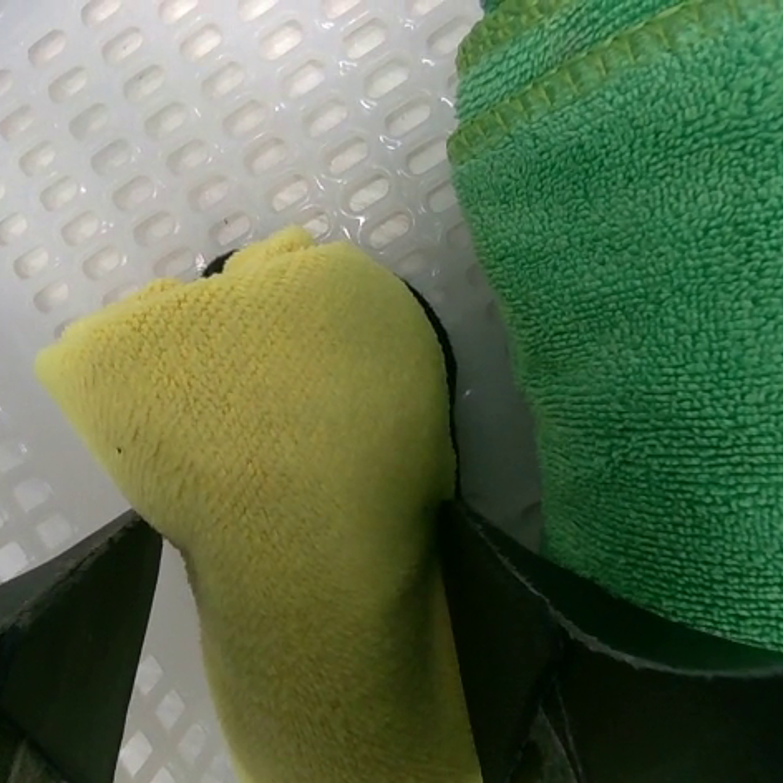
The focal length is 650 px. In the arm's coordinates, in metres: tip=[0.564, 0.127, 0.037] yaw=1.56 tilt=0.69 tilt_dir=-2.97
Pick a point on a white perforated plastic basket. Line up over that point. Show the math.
White perforated plastic basket: pixel (128, 150)
Going straight down, the gripper lands at: (301, 510)
Error right in the picture ≈ -0.045 m
Error up in the picture ≈ 0.083 m
Picture right, in the arm's axes = (cos(yaw), sin(yaw)) = (cos(1.56), sin(1.56)) = (0.011, 1.000)
Picture up, in the arm's axes = (-sin(yaw), cos(yaw)) = (-1.000, 0.011)
Move = error right · picture right + error up · picture up = -0.045 · (0.011, 1.000) + 0.083 · (-1.000, 0.011) = (-0.083, -0.044) m
New position = tip + move = (0.564, 0.127) + (-0.083, -0.044) = (0.481, 0.083) m
Length of the move = √((-0.083)² + (-0.044)²) = 0.094 m
Lined up to begin with (within 0.02 m)? 0.094 ≥ 0.02, so no
